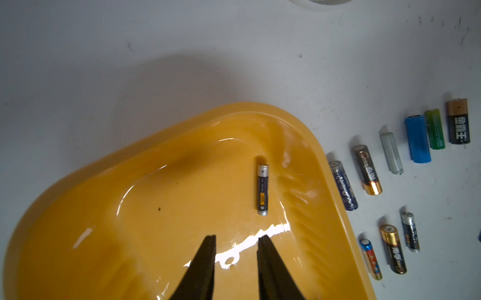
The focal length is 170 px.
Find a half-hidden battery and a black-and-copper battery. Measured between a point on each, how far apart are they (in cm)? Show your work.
Half-hidden battery: pixel (338, 171), depth ≈ 16.7 cm
Black-and-copper battery: pixel (389, 234), depth ≈ 18.2 cm
Offset in the image plane ≈ 9.3 cm
Depth offset = 18.2 − 16.7 = 1.5 cm
Straight-line distance = √(offset in the image plane² + depth offset²) = √(9.3² + 1.5²) = 9.4 cm
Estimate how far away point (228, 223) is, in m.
0.153
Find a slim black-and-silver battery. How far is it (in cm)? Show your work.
Location: (263, 168)
Edge pixels: (262, 215), (263, 164)
Size in pixels = √((263 − 262)² + (215 − 164)²) = 51 px
Physical size ≈ 4.4 cm
Depth = focal length × physical size / size in pixels = 170 × 4.4 / 51 = 14.7 cm
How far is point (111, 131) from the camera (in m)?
0.135
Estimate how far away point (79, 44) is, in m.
0.128
